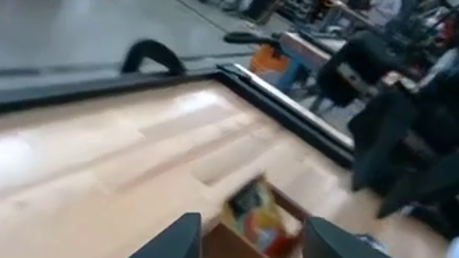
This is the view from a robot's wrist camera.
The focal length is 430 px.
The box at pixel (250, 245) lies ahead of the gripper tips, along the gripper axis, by 21.6 cm.
